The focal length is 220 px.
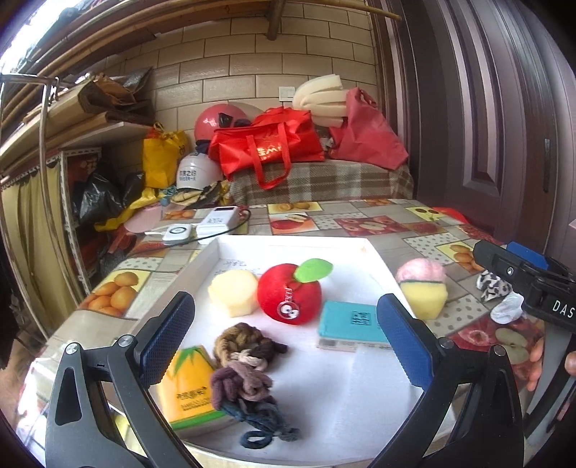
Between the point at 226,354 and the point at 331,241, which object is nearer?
the point at 226,354

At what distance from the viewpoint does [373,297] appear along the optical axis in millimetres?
255

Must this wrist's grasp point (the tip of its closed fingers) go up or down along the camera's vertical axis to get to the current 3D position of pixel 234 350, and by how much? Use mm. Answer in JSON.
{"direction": "down", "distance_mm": 66}

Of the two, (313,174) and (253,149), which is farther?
(313,174)

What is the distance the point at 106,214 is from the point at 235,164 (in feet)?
2.018

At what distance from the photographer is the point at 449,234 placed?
43.2 centimetres

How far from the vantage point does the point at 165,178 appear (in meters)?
0.818

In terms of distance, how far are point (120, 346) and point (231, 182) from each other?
0.781 m

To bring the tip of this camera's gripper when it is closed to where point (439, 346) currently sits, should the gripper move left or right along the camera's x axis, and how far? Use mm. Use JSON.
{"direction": "right", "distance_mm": 58}

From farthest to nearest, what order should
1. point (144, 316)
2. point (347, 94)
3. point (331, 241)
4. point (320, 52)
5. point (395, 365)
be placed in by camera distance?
point (320, 52)
point (347, 94)
point (331, 241)
point (144, 316)
point (395, 365)

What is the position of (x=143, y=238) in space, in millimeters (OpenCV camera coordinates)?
(-338, 8, 453)

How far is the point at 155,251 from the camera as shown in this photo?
389 mm

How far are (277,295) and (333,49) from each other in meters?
1.312

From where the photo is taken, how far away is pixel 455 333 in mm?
180

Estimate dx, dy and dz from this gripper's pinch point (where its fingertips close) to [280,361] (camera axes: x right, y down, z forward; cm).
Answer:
(-0.3, 8.0, 4.9)

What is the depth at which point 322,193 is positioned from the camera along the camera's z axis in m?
0.819

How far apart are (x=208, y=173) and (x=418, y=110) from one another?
0.941 meters

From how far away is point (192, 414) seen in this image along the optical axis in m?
0.101

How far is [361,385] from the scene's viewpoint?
13.4cm

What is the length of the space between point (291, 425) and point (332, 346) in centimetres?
8.4

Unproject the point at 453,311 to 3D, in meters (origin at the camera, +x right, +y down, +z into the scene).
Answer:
(0.220, 0.100, 0.215)

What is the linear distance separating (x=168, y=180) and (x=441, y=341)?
98.6cm

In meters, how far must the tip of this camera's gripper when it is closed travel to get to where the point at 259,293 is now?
0.096

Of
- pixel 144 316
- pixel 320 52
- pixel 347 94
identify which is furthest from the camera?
pixel 320 52

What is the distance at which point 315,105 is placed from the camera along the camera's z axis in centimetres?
78.1

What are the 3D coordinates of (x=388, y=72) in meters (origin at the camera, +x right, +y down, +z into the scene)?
(0.511, -0.808, 0.787)
